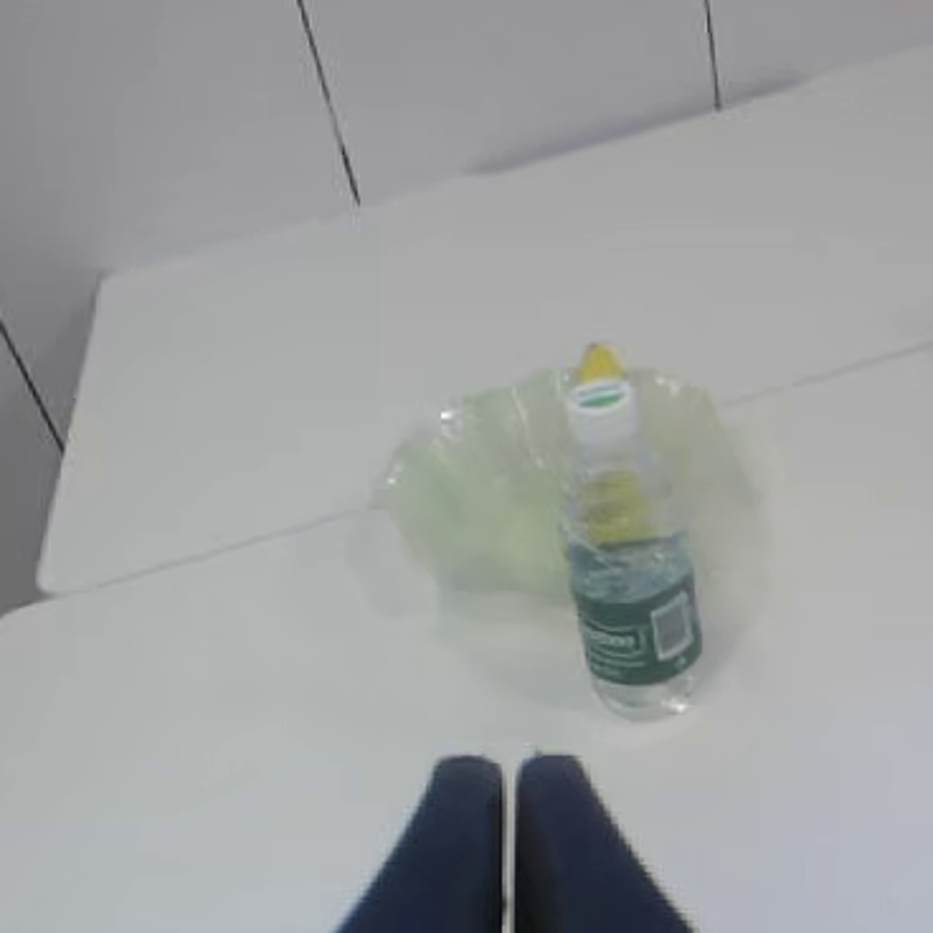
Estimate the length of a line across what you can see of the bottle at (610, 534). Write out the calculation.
Actual size ≈ 5.1 cm
Edges: (566, 544), (678, 520)
Size in the image = √((678 − 566)² + (544 − 520)²) = 115 px
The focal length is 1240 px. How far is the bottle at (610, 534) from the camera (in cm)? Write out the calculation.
Depth = focal length × actual size / size in the image = 1240 × 5.1 / 115 = 55.0 cm
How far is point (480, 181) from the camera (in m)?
1.319
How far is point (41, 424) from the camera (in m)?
1.376
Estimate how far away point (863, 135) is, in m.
1.184
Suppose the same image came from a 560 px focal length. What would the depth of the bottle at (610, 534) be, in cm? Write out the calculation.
Depth = focal length × actual size / size in the image = 560 × 5.1 / 115 = 24.8 cm
